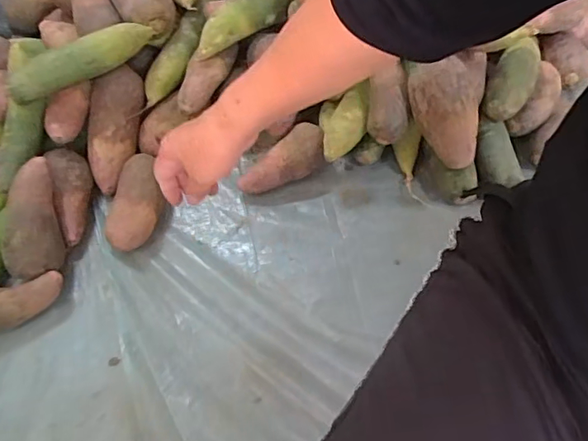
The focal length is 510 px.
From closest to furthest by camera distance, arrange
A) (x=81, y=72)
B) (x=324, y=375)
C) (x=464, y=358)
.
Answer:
(x=464, y=358)
(x=324, y=375)
(x=81, y=72)

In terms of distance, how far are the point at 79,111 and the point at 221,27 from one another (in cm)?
23.8

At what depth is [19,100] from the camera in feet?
2.295

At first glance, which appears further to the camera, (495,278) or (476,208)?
(476,208)

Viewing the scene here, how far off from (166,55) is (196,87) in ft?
0.282

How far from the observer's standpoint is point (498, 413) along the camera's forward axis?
0.921 feet

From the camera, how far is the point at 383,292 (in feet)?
2.272

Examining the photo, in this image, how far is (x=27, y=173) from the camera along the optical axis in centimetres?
67.3

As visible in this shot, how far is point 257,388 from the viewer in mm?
631

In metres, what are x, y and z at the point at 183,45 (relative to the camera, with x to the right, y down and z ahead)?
(-0.172, -0.272, 0.798)

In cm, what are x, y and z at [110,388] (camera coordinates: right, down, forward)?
(-22.6, 20.6, 62.9)

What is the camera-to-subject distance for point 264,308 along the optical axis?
684 mm

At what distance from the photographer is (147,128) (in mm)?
779

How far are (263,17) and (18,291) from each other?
0.509m

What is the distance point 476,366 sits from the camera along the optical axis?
29.8cm

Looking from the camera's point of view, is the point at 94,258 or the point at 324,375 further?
the point at 94,258

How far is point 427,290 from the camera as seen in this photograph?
0.366 metres

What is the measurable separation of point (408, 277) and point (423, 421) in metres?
0.424

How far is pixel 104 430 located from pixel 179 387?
9.6 cm

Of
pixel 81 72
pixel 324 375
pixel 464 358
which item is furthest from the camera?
pixel 81 72

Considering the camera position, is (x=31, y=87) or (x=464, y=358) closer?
(x=464, y=358)

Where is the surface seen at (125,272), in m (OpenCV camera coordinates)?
(-0.233, 0.072, 0.707)

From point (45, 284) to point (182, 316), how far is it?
0.182 meters
